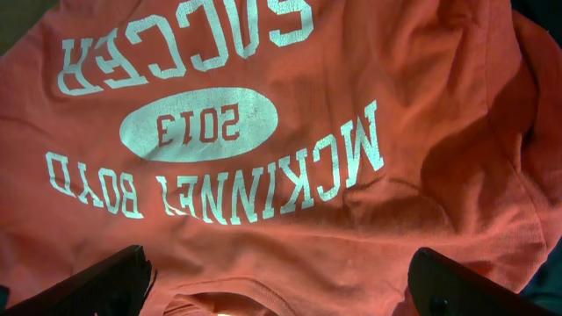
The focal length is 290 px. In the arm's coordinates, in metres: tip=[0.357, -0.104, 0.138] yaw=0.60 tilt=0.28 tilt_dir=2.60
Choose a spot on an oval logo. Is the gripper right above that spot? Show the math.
Oval logo: pixel (197, 124)
Going straight down, the gripper lands at: (298, 179)
Offset right in the picture ≈ -0.083 m
Offset up in the picture ≈ 0.038 m
Picture right, in the arm's axes = (cos(yaw), sin(yaw)) = (cos(0.60), sin(0.60)) = (0.825, 0.565)
Picture up, in the arm's axes = (-sin(yaw), cos(yaw)) = (-0.565, 0.825)
Move = offset right × picture right + offset up × picture up = -0.083 × (0.825, 0.565) + 0.038 × (-0.565, 0.825) = (-0.090, -0.016) m
Goal = tip + move = (0.357, -0.104) + (-0.090, -0.016) = (0.267, -0.120) m
Length of the move = √((-0.090)² + (-0.016)²) = 0.091 m
Lined up (within 0.02 m)? 0.091 ≥ 0.02, so no
